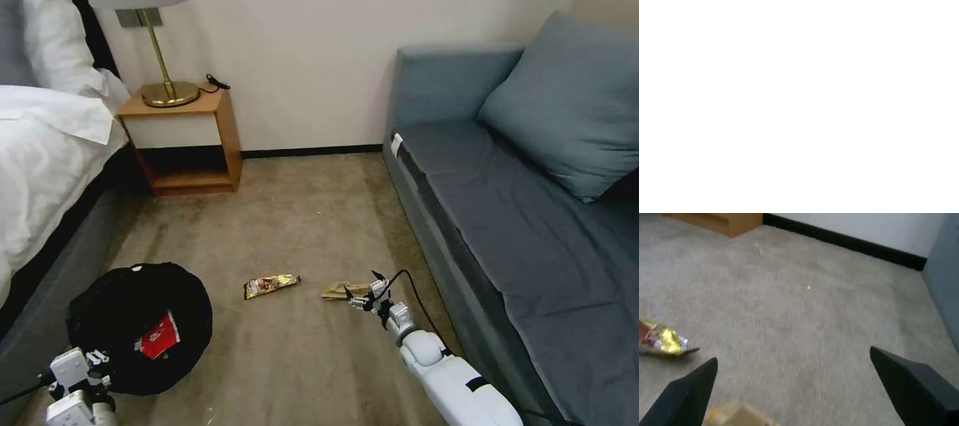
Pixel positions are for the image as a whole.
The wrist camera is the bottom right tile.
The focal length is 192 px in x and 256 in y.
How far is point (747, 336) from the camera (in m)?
0.406
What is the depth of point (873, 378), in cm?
37.0
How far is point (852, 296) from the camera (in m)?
0.606
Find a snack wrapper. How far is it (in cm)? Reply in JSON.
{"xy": [640, 334], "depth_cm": 34.2}
